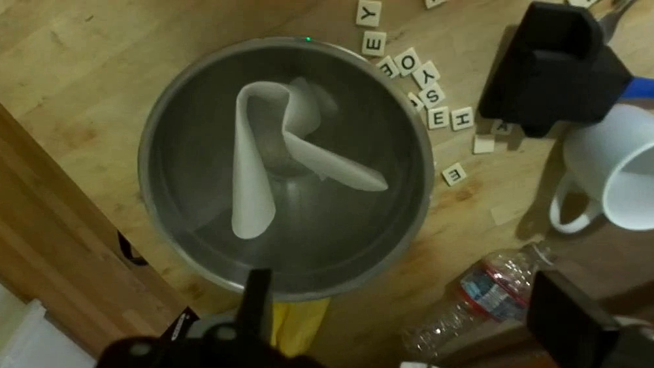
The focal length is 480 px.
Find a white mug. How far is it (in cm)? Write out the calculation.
Location: (651, 177)
Edges: (630, 105), (634, 231)
Size in the image = sqrt((634 - 630)**2 + (231 - 105)**2) = 126 px
Physical size ~ 10.4 cm
Distance = focal length * physical size / size in the image = 480 * 10.4 / 126 = 39.6 cm
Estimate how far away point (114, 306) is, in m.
1.953
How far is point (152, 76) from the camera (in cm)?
42.3
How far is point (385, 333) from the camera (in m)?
0.590
